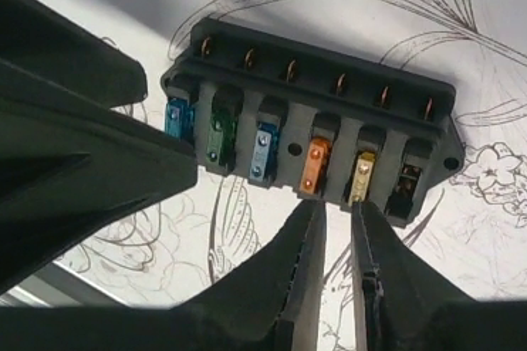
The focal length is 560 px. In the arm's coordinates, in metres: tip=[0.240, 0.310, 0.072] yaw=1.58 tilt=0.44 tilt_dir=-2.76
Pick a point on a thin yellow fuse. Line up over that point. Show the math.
Thin yellow fuse: pixel (364, 164)
Spot straight below the gripper: (346, 153)
Error right in the image ≈ 0.006 m
Error up in the image ≈ -0.001 m
Image right, in the arm's axes = (cos(yaw), sin(yaw)) = (cos(1.58), sin(1.58)) = (-0.009, 1.000)
Image up, in the arm's axes = (-sin(yaw), cos(yaw)) = (-1.000, -0.009)
Move = error right * image right + error up * image up = 0.006 * (-0.009, 1.000) + (-0.001) * (-1.000, -0.009) = (0.001, 0.006) m
Goal = tip + move = (0.240, 0.310) + (0.001, 0.006) = (0.241, 0.316) m
Length of the move = sqrt(0.001^2 + 0.006^2) = 0.006 m
Already lined up (within 0.02 m)? 0.006 < 0.02, so yes
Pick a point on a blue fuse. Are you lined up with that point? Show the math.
Blue fuse: pixel (181, 112)
Spot straight below the gripper: (346, 153)
Error right in the image ≈ -0.053 m
Error up in the image ≈ 0.012 m
Image right, in the arm's axes = (cos(yaw), sin(yaw)) = (cos(1.58), sin(1.58)) = (-0.009, 1.000)
Image up, in the arm's axes = (-sin(yaw), cos(yaw)) = (-1.000, -0.009)
Move = error right * image right + error up * image up = -0.053 * (-0.009, 1.000) + 0.012 * (-1.000, -0.009) = (-0.012, -0.053) m
Goal = tip + move = (0.240, 0.310) + (-0.012, -0.053) = (0.228, 0.257) m
Length of the move = sqrt((-0.012)^2 + (-0.053)^2) = 0.054 m
Lined up (within 0.02 m)? 0.054 >= 0.02, so no
